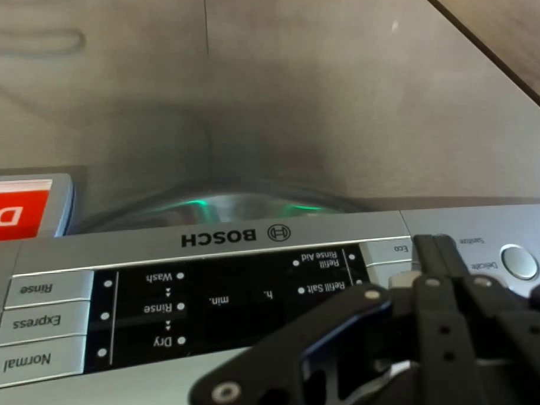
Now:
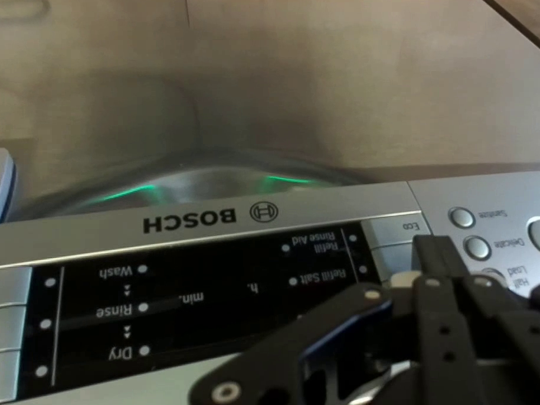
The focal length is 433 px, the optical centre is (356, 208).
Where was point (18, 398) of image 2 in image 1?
[84, 372]
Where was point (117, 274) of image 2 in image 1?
[160, 279]
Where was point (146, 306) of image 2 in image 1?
[183, 305]
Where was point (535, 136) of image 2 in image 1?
[516, 173]
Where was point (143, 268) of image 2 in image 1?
[180, 275]
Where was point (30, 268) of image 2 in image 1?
[93, 272]
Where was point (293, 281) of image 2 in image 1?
[301, 290]
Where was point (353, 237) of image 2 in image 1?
[352, 256]
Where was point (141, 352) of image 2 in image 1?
[179, 341]
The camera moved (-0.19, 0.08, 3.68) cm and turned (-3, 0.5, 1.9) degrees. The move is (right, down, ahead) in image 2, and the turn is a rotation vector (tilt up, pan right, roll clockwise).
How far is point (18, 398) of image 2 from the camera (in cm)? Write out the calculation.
Match in image 1: (84, 372)
Lens distortion: small
Corrected for the turn = (84, 372) rotated by (3, -0.5, -1.9) degrees = (89, 356)
Parallax in x = 89 - 18 = 71 px
Pixels from centre = 89 - 356 = -267 px
Depth = (focal length * move right - pixels from centre * move ahead) / parallax = (433 * (-0.19) - (-267) * 3.68) / 71 = (-82.27 - (-982.56)) / 71 = 900.29 / 71 = 12.7 cm
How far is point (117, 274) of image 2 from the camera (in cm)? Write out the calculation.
Match in image 1: (160, 279)
Lens distortion: small
Corrected for the turn = (160, 279) rotated by (3, -0.5, -1.9) degrees = (159, 263)
Parallax in x = 159 - 117 = 42 px
Pixels from centre = 159 - 356 = -197 px
Depth = (focal length * move right - pixels from centre * move ahead) / parallax = (433 * (-0.19) - (-197) * 3.68) / 42 = (-82.27 - (-724.96)) / 42 = 642.69 / 42 = 15.3 cm
